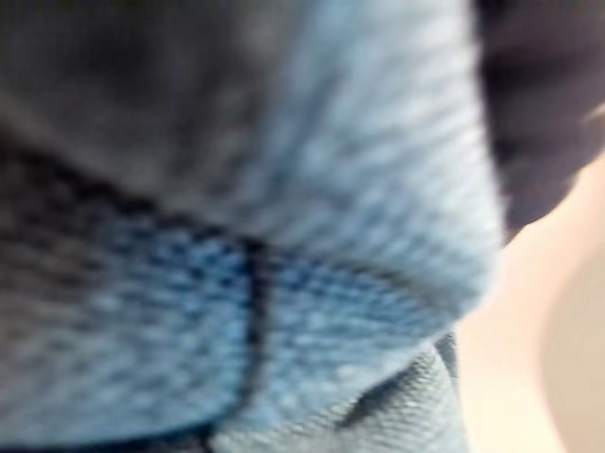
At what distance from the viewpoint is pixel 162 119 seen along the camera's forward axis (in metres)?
0.057

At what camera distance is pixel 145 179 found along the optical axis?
0.198 feet

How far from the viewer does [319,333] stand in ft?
0.242

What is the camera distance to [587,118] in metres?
0.073

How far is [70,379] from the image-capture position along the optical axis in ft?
0.183

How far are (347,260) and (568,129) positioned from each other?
0.068 metres

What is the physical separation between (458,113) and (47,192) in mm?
89

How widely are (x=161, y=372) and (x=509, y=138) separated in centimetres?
9.9

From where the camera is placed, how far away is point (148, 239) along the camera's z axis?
63mm

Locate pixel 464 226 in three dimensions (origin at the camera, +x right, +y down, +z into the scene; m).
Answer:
(0.042, -0.002, 0.078)

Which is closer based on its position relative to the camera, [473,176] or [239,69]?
[239,69]

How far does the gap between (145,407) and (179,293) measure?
0.082ft

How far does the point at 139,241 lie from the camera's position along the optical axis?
0.204 ft

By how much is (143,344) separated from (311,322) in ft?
0.125

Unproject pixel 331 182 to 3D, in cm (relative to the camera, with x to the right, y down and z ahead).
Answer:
(0.5, -1.2, 6.3)

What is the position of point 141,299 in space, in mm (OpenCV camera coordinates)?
(-37, 14, 63)

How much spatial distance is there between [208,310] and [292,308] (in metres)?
0.020

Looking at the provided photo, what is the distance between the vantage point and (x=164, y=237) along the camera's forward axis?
64 mm

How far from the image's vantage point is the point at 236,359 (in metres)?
0.070
